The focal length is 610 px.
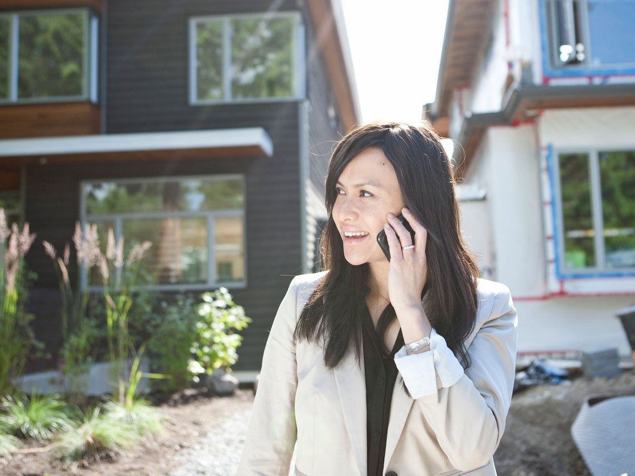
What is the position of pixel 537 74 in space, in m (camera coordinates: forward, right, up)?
(7.79, 2.88, 2.15)

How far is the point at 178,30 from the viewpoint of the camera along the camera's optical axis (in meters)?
9.91

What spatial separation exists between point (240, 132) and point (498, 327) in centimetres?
724

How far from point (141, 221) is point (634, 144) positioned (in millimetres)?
7204

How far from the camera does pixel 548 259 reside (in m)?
7.62

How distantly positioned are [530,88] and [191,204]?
5.25m

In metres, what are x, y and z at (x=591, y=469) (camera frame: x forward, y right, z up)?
(3.32, 1.53, -1.30)

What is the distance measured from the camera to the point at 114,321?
6.19m

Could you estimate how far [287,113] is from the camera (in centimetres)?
954

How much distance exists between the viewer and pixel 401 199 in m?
1.85

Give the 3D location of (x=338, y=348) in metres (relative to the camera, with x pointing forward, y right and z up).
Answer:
(1.78, 0.06, -0.33)

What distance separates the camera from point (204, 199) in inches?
377

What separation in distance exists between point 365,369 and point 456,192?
69 cm

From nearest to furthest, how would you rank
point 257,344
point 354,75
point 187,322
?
point 187,322 < point 257,344 < point 354,75

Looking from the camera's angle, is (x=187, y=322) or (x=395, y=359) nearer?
(x=395, y=359)

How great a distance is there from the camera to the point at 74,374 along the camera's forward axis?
5.30 meters

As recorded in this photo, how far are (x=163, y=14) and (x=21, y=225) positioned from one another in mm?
4141

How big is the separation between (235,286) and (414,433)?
781 cm

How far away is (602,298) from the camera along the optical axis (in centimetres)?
784

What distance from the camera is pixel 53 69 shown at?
10.0m

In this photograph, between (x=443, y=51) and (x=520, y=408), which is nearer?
(x=520, y=408)

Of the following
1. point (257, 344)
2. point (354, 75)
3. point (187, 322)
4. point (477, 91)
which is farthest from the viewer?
point (354, 75)

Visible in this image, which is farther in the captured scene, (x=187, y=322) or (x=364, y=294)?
(x=187, y=322)
